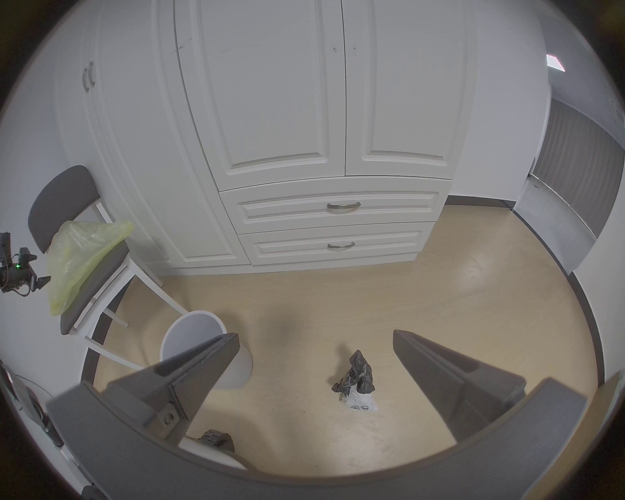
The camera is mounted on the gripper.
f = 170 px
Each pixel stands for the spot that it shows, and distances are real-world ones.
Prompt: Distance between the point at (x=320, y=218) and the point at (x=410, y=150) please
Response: Just about 35.3 cm.

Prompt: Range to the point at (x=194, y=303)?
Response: That's 69.2 cm.

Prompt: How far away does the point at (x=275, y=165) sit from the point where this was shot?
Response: I'd say 43.3 cm.

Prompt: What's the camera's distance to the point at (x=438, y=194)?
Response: Maybe 48.8 cm.

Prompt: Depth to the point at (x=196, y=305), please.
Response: It's about 68.5 cm away.

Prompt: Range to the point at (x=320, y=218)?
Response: Its depth is about 56.6 cm.

